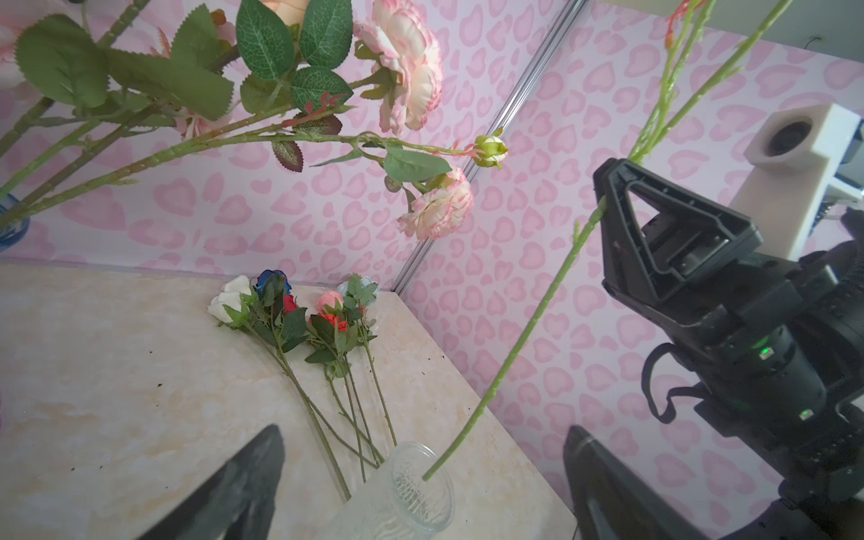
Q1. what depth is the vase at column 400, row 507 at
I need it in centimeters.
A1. The depth of the vase at column 400, row 507 is 22.3 cm.

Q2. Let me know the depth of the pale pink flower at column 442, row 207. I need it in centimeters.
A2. Measured from the camera, the pale pink flower at column 442, row 207 is 24.8 cm away.

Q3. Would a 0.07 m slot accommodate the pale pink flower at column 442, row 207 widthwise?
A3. yes

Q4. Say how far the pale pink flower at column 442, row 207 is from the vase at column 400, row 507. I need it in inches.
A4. The real-world distance between the pale pink flower at column 442, row 207 and the vase at column 400, row 507 is approximately 8.5 in.

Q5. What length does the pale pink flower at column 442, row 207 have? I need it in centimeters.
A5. Measured end to end, the pale pink flower at column 442, row 207 is approximately 6.2 cm.

